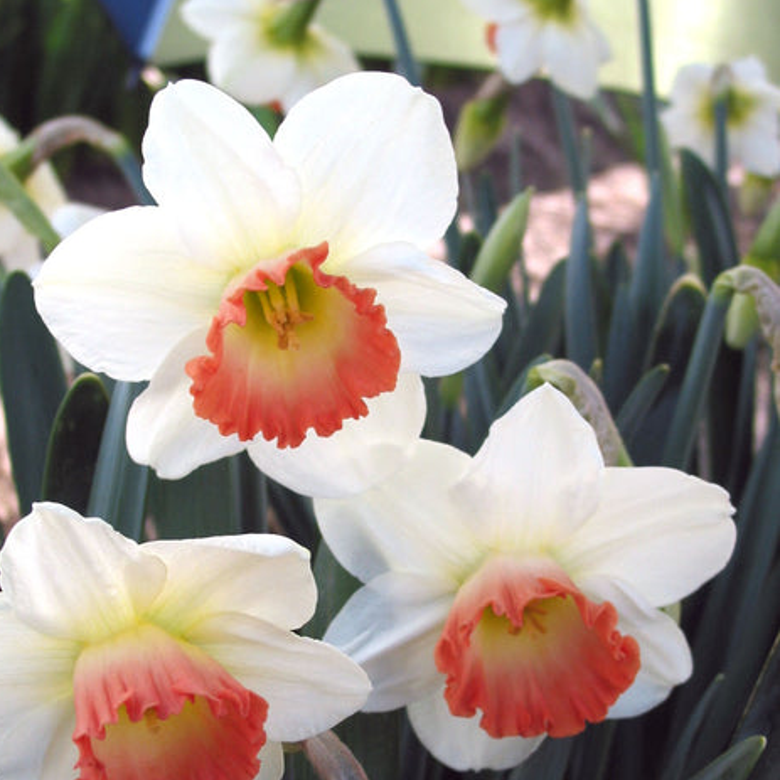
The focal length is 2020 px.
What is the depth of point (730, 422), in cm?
58.5
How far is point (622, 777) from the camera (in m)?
0.499
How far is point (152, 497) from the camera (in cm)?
42.6
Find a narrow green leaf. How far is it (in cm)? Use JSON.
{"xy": [27, 384], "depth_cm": 46.8}
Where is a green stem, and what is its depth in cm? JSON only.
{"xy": [647, 78], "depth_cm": 69.1}
